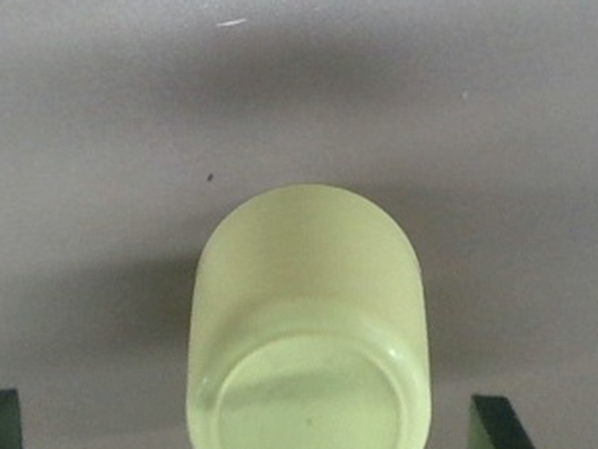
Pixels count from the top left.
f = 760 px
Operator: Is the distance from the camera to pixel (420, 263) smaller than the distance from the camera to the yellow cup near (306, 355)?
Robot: No
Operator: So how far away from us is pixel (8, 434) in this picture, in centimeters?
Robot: About 15.1 cm from the camera.
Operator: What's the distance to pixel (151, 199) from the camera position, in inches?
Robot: Depth: 9.8 in.
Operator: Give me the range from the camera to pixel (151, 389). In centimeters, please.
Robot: Roughly 26.7 cm.
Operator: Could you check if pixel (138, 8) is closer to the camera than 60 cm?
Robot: Yes
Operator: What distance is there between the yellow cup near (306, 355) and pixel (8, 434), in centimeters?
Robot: Straight line: 6.2 cm.
